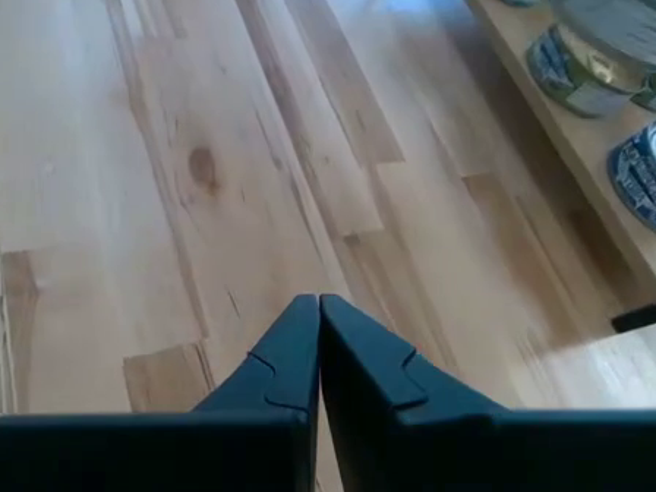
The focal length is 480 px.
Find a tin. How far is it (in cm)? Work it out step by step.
Location: (589, 84)
Opposite edges: (530, 47), (625, 101)
Span in the image = √((625 - 530)² + (101 - 47)²) = 109 px
True span ≈ 8.2 cm
Distance = focal length × true span / span in the image = 480 × 8.2 / 109 = 36.1 cm
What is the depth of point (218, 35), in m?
0.342
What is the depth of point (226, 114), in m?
0.311
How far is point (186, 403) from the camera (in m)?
0.222
